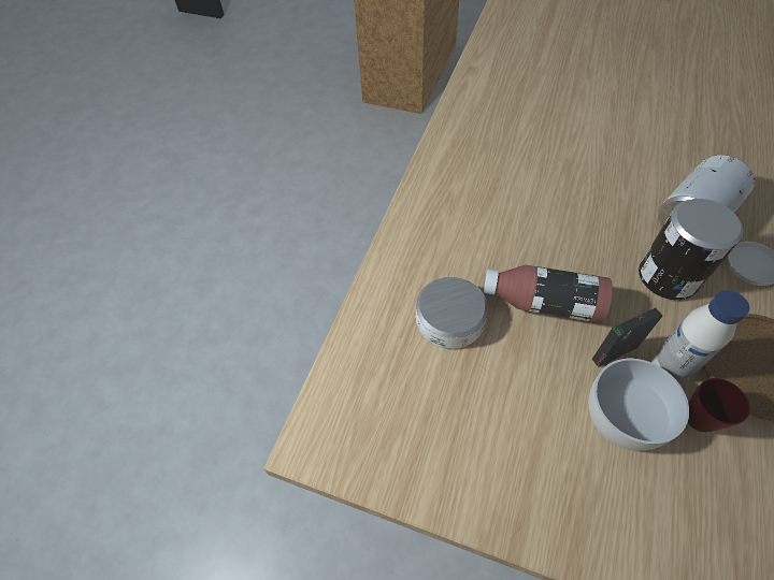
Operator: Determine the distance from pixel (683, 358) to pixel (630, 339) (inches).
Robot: 2.1 in
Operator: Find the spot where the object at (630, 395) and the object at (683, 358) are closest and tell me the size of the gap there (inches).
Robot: 0.6 in
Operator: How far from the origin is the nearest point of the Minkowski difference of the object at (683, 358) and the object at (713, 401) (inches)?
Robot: 0.7 in
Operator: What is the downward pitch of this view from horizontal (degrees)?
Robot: 56 deg
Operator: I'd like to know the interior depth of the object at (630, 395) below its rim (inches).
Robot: 1.4 in
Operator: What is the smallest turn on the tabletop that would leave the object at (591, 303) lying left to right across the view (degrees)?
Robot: 13 deg
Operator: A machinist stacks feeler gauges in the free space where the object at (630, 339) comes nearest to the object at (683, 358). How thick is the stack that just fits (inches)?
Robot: 0.7 in
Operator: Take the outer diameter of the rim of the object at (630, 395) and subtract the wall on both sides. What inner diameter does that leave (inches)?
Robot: 3.5 in
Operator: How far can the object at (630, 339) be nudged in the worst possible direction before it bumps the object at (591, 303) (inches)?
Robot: 1.1 in
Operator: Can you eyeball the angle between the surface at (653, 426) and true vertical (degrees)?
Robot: 90 deg
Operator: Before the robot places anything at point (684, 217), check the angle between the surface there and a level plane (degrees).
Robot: 0 deg
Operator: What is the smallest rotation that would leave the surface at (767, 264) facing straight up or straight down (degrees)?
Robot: 0 deg
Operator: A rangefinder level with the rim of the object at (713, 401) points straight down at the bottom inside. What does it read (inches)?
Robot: 1.6 in
